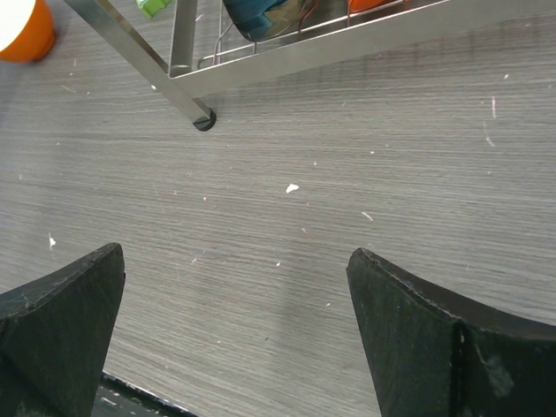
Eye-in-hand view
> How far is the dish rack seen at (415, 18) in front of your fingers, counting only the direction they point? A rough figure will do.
6 inches
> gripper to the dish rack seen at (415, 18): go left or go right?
Right
